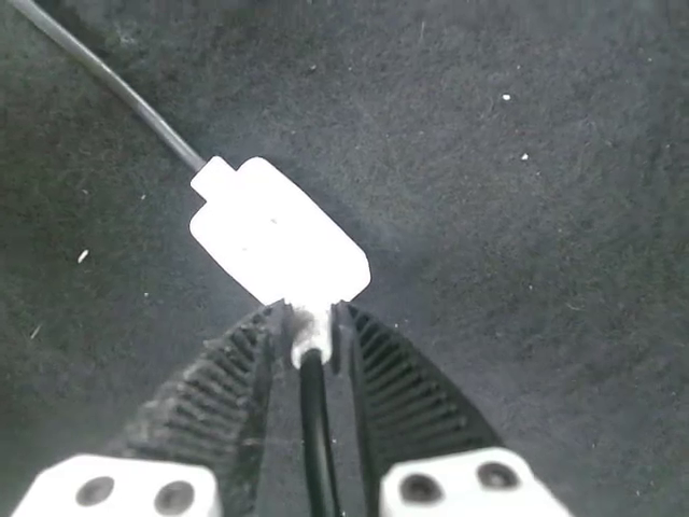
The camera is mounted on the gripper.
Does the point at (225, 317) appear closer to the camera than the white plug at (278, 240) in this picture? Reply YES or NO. NO.
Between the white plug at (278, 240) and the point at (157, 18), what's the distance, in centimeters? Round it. About 6 centimetres.
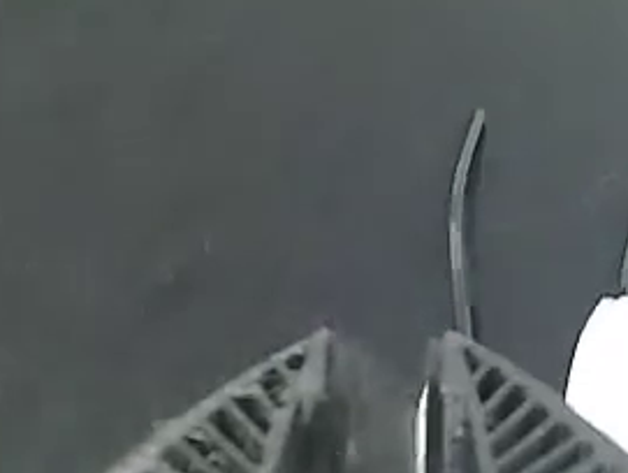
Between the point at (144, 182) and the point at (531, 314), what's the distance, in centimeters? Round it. About 13 centimetres.
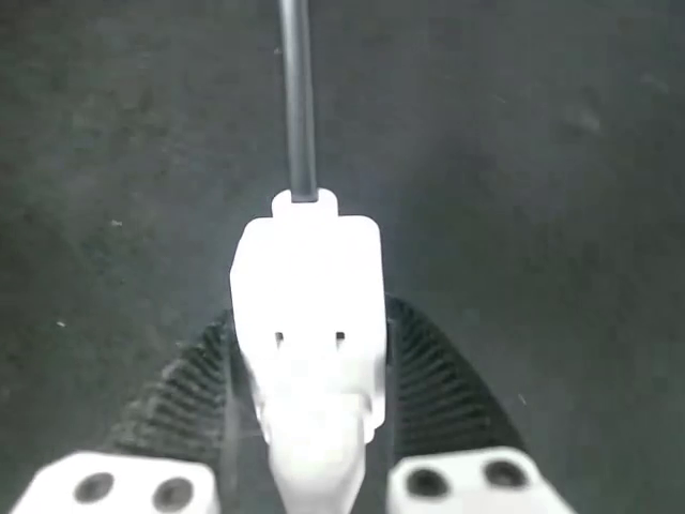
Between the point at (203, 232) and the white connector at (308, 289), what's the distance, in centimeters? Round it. About 7 centimetres.
